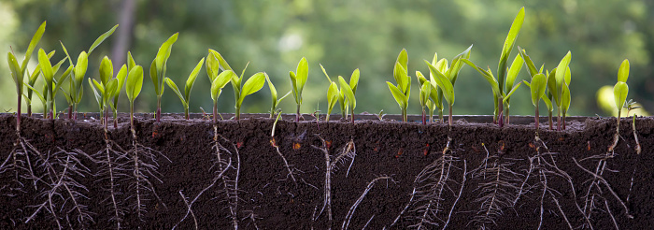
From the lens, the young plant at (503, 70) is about 67.2 cm away.
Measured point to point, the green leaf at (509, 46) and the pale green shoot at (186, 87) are 33.1 cm apart.
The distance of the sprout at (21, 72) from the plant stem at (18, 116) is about 4.6 cm.
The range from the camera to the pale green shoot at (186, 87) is 69.0 cm.
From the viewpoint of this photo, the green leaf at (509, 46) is 66.0 cm away.
